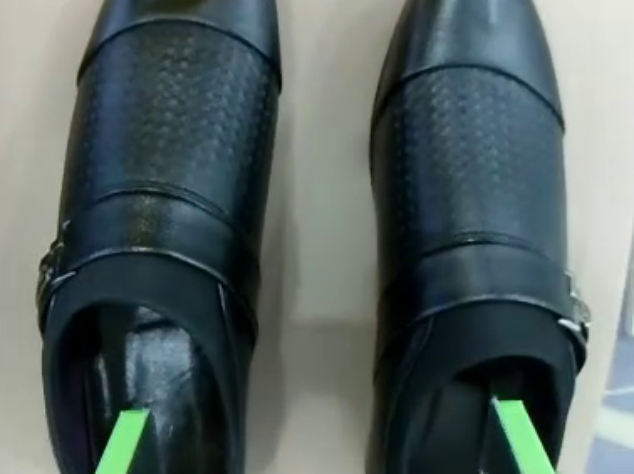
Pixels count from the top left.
- the spot at (x=279, y=133) depth value (cm): 26.7
- camera range to the outer shoe seen at (x=473, y=168) (cm): 21.7
- the spot at (x=493, y=330) distance from lens (cm): 18.1
- the spot at (x=299, y=22) range from camera (cm): 26.3
- measured depth of the spot at (x=510, y=237) (cm): 20.5
